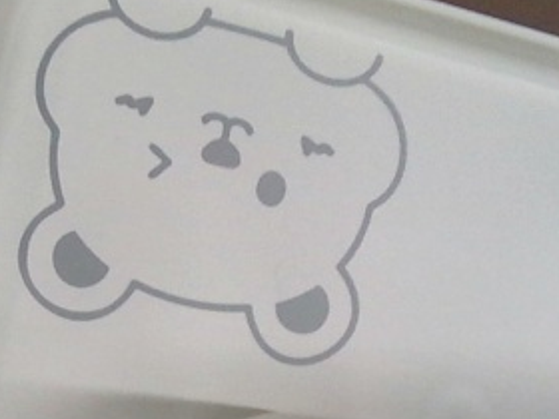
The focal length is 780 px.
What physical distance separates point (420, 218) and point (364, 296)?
28 mm

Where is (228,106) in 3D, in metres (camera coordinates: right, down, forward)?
(-0.014, -0.027, 0.216)

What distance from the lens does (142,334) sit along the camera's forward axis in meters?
0.201

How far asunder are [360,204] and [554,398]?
0.267 ft

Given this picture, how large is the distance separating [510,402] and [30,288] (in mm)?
140

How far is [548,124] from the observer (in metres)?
0.240

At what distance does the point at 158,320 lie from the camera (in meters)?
0.203

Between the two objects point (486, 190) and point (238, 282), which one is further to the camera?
point (486, 190)

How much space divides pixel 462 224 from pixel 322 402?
0.065 metres

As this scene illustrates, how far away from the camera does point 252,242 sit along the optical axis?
21.3 centimetres

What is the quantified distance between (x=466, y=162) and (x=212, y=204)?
0.075 meters

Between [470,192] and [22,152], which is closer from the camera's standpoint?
[22,152]

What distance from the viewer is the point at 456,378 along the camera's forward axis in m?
0.223

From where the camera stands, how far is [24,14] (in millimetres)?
205

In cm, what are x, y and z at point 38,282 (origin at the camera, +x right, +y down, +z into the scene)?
(-6.3, 1.9, 19.7)

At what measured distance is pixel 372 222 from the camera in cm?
22.2

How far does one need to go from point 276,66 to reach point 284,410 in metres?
0.094

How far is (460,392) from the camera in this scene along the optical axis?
222 mm

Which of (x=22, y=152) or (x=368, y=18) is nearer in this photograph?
(x=22, y=152)

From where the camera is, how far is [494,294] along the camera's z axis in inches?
9.01

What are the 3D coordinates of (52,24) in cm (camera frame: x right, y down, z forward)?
(-6.0, -4.8, 20.6)
